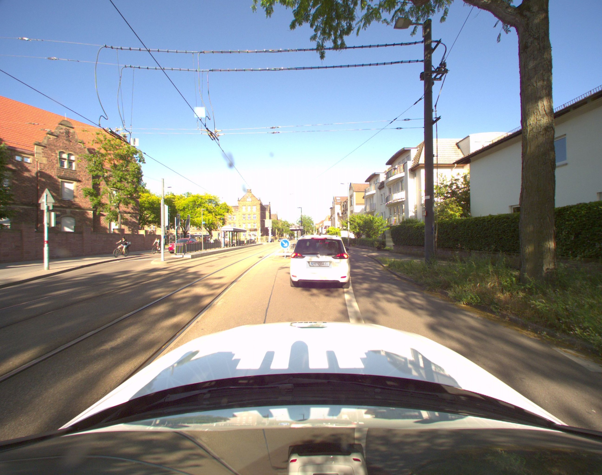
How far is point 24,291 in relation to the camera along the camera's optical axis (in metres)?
7.10

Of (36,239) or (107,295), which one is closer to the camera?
(107,295)

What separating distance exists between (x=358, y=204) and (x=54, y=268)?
46.1 metres

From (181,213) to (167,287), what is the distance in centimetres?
5111

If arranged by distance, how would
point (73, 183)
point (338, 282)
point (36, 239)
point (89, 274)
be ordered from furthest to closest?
1. point (73, 183)
2. point (36, 239)
3. point (89, 274)
4. point (338, 282)

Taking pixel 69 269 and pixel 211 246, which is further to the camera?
pixel 211 246

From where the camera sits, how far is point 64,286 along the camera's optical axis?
7.83 m

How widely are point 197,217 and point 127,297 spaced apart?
5075 cm

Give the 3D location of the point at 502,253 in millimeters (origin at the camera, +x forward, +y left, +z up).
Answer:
(5871, -5137, -435)

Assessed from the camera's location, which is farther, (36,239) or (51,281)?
(36,239)

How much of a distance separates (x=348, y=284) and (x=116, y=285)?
8026 mm

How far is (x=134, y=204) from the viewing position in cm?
3256

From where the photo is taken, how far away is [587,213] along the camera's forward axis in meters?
6.26

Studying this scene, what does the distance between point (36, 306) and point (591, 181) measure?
20152 millimetres

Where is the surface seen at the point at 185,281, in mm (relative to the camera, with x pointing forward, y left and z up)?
(8185, 4363, -1636)

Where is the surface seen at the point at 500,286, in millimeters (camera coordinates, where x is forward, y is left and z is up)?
(4995, -4334, -1102)

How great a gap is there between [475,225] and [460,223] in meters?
1.09

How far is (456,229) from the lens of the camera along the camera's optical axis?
11392mm

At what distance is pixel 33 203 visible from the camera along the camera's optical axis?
92.9 ft

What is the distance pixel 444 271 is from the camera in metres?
6.73

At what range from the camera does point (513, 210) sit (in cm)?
1376

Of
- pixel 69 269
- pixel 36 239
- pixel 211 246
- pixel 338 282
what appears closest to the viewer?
pixel 338 282

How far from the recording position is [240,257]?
60.8 ft
